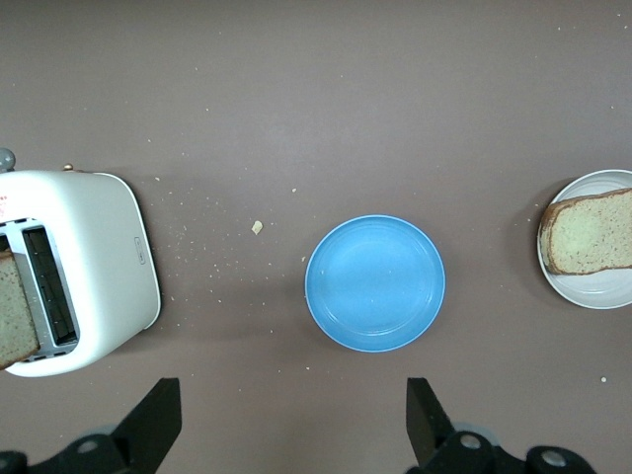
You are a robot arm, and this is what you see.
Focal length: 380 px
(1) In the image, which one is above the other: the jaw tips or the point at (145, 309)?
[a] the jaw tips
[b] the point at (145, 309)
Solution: [b] the point at (145, 309)
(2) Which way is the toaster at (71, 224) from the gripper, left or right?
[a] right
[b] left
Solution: [b] left
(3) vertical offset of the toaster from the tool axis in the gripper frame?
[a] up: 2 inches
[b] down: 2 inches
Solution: [a] up: 2 inches
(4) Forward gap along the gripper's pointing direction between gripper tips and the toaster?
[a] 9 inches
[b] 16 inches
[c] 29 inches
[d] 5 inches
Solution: [a] 9 inches
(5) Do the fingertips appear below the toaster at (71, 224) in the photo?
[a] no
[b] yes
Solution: [b] yes
